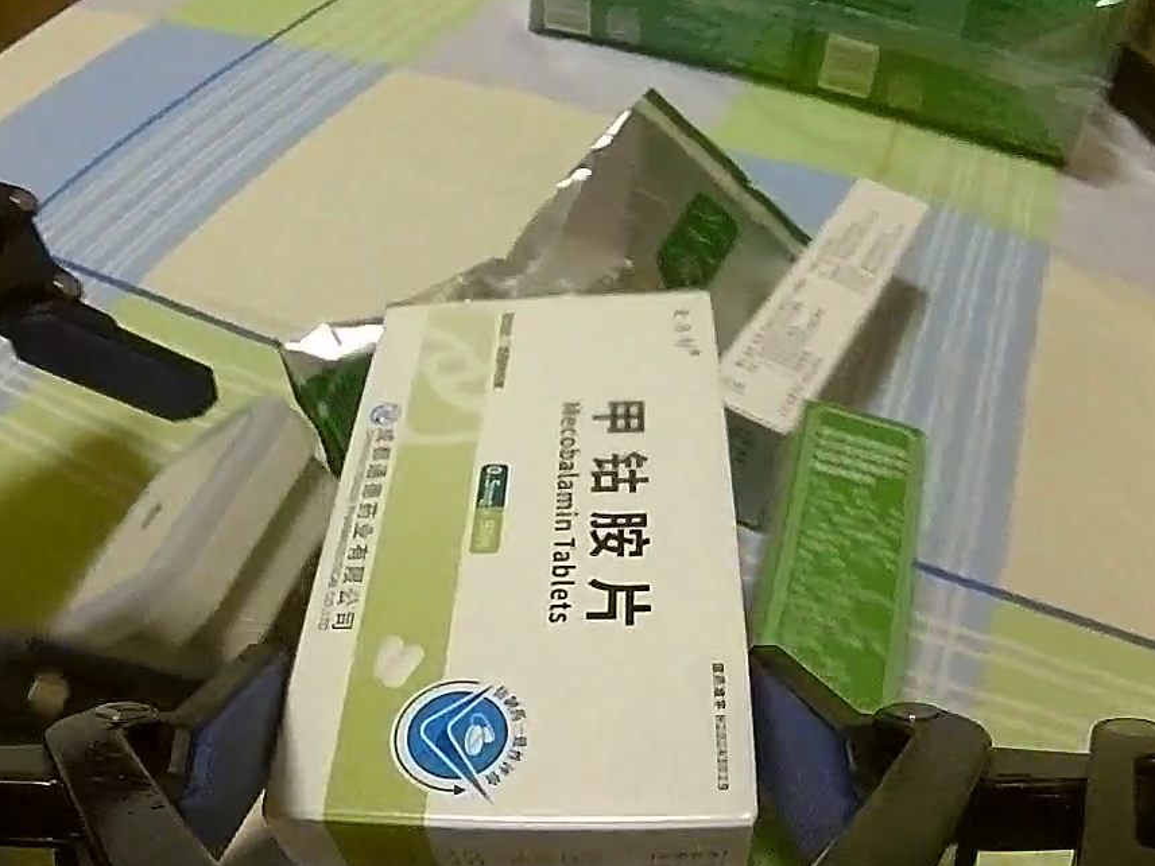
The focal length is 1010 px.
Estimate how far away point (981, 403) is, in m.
0.304
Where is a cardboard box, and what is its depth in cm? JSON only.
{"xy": [519, 672], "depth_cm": 13.4}
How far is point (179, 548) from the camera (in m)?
0.191
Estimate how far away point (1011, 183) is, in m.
0.391
